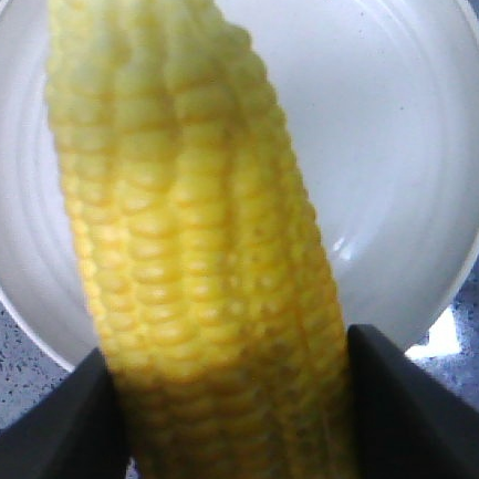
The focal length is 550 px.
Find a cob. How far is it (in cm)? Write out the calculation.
Pixel: (214, 306)
Edges: (80, 277), (316, 227)
Apparent size = sqrt((316 - 80)^2 + (277 - 227)^2) = 241 px
True size: about 4.1 cm
Depth = focal length * true size / apparent size = 550 * 4.1 / 241 = 9.4 cm
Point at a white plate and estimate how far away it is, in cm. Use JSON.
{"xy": [383, 71], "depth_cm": 20.8}
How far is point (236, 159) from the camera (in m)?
0.08
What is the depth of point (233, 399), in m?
0.09
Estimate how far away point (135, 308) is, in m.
0.09
